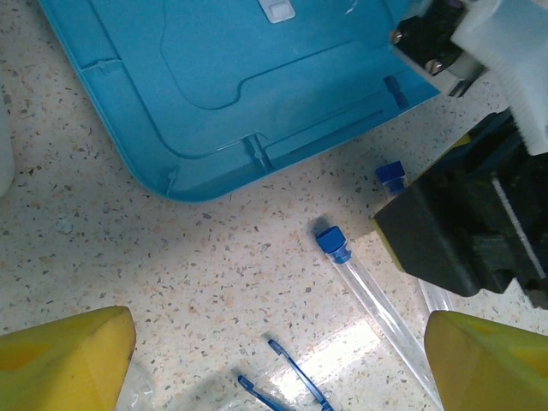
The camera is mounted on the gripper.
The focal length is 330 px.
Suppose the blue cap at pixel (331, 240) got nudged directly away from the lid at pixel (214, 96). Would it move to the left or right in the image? Right.
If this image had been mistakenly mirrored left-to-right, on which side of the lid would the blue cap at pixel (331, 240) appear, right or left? Left.
